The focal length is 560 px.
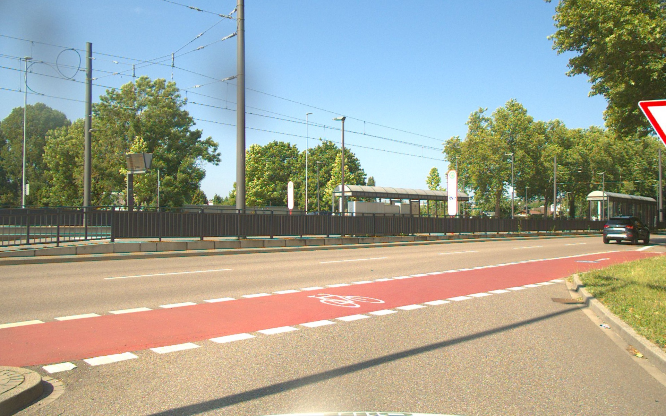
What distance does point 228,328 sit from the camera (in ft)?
23.3

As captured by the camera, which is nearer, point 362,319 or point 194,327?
point 194,327

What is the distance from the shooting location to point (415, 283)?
12049 millimetres

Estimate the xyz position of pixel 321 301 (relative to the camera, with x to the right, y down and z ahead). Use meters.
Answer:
(-0.29, 1.54, 9.32)

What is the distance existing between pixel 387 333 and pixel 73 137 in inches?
2590

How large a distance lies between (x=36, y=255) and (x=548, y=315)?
38.4 feet

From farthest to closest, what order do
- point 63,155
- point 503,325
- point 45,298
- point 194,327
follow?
point 63,155 → point 45,298 → point 503,325 → point 194,327

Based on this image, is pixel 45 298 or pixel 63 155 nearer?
pixel 45 298

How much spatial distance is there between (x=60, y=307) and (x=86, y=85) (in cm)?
2126

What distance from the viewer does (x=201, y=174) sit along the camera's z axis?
213 ft

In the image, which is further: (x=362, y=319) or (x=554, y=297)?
(x=554, y=297)

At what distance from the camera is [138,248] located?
1558 centimetres

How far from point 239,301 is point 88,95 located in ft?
70.4

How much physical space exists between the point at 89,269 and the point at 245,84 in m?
8.64

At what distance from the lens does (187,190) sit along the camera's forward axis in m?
65.6

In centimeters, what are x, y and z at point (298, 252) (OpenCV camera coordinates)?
(-139, 160, 1944)

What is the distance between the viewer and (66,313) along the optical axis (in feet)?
25.4

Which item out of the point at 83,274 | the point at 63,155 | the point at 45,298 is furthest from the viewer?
the point at 63,155

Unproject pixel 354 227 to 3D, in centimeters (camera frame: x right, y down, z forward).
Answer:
(65, 90, 2270)

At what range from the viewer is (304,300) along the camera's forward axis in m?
9.47

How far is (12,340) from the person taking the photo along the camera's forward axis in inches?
243

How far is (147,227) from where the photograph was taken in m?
15.9

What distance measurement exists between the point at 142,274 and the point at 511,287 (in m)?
7.92
